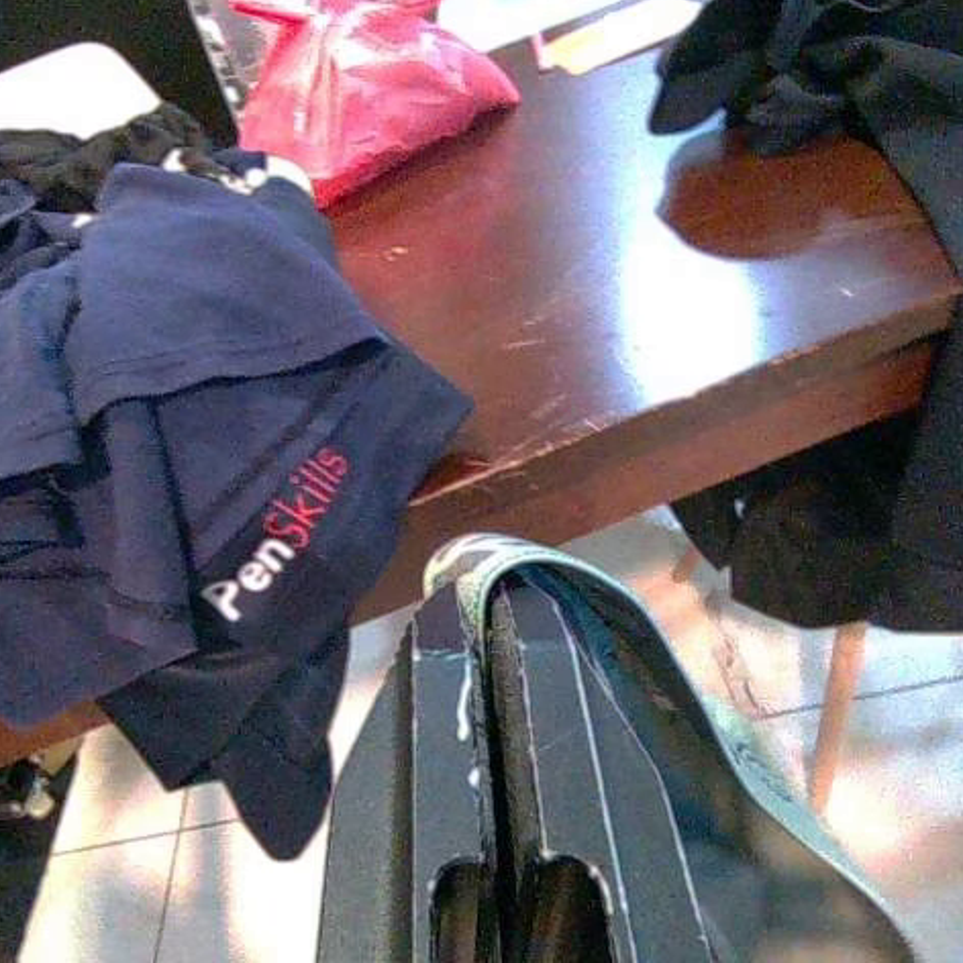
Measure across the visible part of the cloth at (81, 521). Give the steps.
Physical size ≈ 23.8 cm
Edges: (9, 721), (206, 180)
Apparent size = √((206 − 9)² + (721 − 180)²) = 576 px
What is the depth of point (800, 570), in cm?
61.0
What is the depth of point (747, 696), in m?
0.936
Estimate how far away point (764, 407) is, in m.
0.373
